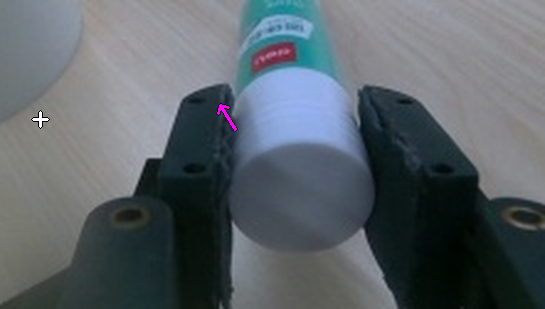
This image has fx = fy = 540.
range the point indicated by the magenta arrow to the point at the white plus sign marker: 0.098 m.
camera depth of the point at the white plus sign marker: 0.170 m.
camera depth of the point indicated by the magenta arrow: 0.097 m.
